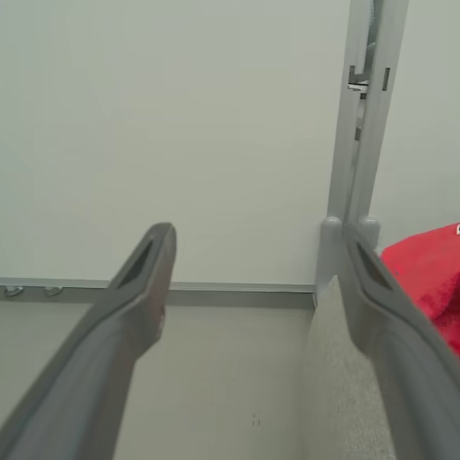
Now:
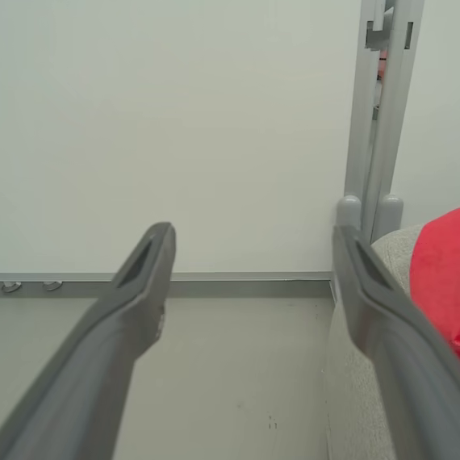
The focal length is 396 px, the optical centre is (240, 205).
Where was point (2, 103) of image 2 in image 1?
[18, 122]
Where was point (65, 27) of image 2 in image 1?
[82, 58]
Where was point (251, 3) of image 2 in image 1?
[248, 45]
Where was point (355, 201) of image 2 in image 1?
[337, 221]
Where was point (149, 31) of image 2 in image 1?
[157, 65]
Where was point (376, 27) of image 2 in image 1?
[357, 70]
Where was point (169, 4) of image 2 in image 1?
[176, 43]
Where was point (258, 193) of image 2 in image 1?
[249, 211]
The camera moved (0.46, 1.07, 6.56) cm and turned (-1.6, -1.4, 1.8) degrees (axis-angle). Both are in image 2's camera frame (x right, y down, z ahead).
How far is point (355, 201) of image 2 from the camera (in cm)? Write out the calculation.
In image 1: (337, 221)
Lens distortion: small
Corrected for the turn = (337, 221) rotated by (1.6, 1.4, -1.8) degrees = (348, 207)
Parallax in x = 348 - 355 = -7 px, too small to triangulate
Depth ~ 64.0 cm
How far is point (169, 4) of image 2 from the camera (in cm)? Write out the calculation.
In image 1: (176, 43)
Lens distortion: small
Corrected for the turn = (176, 43) rotated by (1.6, 1.4, -1.8) degrees = (180, 33)
Parallax in y = 33 - 4 = 29 px
Pixels from centre = 33 - 205 = -172 px
Depth = (focal length * move down - pixels from centre * move ahead) / parallax = (396 * 1.07 - (-172) * 6.56) / 29 = (423.72 - (-1128.32)) / 29 = 1552.04 / 29 = 53.5 cm
